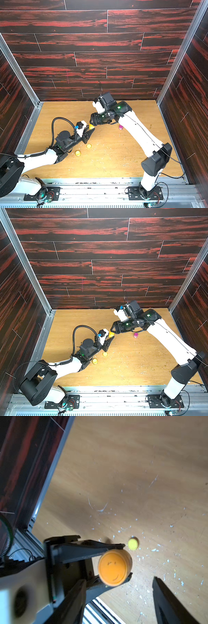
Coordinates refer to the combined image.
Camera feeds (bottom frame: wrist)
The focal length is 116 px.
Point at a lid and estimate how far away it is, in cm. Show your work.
Location: (114, 567)
Edge pixels: (98, 567), (127, 569)
Apparent span = sqrt((127 - 98)**2 + (569 - 567)**2) = 29 px
True span ~ 3.1 cm
Depth = focal length * true span / apparent span = 116 * 3.1 / 29 = 12.4 cm
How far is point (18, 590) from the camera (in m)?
0.081
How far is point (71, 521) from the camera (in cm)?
48.0
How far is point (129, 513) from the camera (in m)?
0.384
